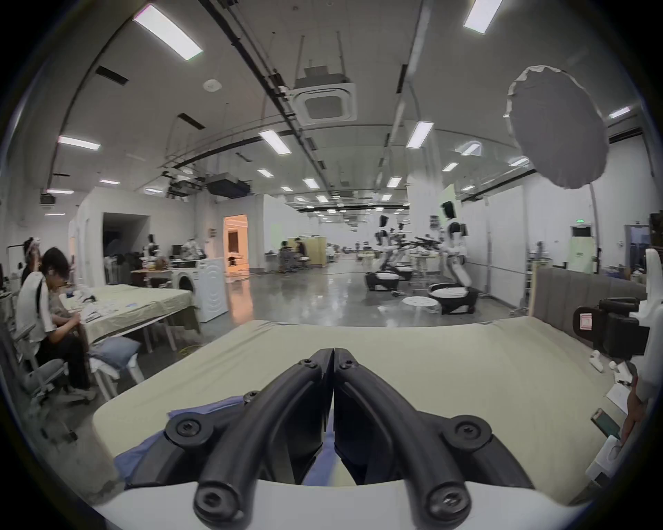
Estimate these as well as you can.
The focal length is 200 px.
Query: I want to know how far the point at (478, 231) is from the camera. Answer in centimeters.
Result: 309.9 centimeters
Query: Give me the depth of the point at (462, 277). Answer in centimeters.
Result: 235.6 centimeters
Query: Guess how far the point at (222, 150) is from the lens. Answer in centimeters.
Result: 403.4 centimeters
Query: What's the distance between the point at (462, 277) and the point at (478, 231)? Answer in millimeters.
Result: 1517 millimeters
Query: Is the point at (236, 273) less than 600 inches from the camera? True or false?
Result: true
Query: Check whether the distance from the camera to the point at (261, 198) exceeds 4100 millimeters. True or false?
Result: true
